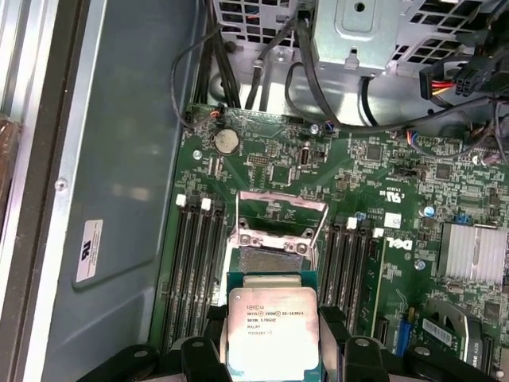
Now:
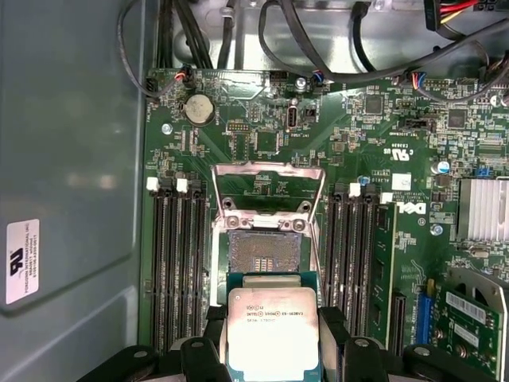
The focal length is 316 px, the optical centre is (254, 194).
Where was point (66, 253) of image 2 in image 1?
[114, 249]
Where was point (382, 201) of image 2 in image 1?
[374, 235]
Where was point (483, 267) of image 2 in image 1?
[458, 302]
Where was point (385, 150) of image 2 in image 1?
[380, 192]
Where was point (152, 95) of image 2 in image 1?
[189, 125]
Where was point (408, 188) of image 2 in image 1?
[398, 226]
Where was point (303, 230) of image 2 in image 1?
[305, 253]
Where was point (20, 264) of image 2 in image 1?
[87, 253]
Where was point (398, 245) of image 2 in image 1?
[385, 275]
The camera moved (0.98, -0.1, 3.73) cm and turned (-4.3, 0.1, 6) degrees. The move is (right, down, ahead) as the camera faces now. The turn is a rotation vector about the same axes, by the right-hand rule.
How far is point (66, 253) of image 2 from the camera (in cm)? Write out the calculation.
Same point in image 1: (114, 249)
Lens distortion: small
Corrected for the turn = (114, 249) rotated by (4.3, -0.1, -6) degrees = (120, 239)
Parallax in x = 120 - 66 = 54 px
Pixels from centre = 120 - 254 = -134 px
Depth = (focal length * move right - pixels from centre * move ahead) / parallax = (316 * 0.98 - (-134) * 3.73) / 54 = (309.68 - (-499.82)) / 54 = 809.5 / 54 = 15.0 cm
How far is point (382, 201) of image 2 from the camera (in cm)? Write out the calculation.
Same point in image 1: (374, 235)
Lens distortion: small
Corrected for the turn = (374, 235) rotated by (4.3, -0.1, -6) degrees = (375, 198)
Parallax in x = 375 - 382 = -7 px, too small to triangulate
Depth ≈ 20.4 cm
